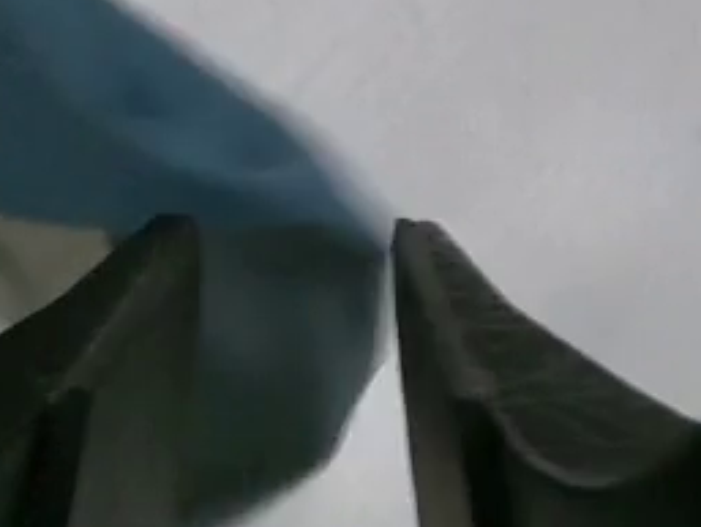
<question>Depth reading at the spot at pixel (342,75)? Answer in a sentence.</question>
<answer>The z-distance from the camera to the spot at pixel (342,75) is 0.287 m.</answer>
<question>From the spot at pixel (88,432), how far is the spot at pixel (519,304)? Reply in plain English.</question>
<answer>Straight-line distance, the spot at pixel (88,432) to the spot at pixel (519,304): 0.234 m.</answer>
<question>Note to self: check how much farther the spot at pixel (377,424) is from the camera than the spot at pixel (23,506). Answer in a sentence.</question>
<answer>Along the optical axis, the spot at pixel (377,424) lies beyond the spot at pixel (23,506) by 0.226 m.</answer>
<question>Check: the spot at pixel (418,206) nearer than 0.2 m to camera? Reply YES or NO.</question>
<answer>NO</answer>
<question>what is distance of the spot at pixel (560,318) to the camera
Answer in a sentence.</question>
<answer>The spot at pixel (560,318) lies at roughly 0.317 m from the camera.</answer>
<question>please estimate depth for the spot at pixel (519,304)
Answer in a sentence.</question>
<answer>The distance between the camera and the spot at pixel (519,304) comes out to 0.312 m.</answer>
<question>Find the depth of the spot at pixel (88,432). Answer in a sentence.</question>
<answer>Measured from the camera, the spot at pixel (88,432) is 0.089 m away.</answer>
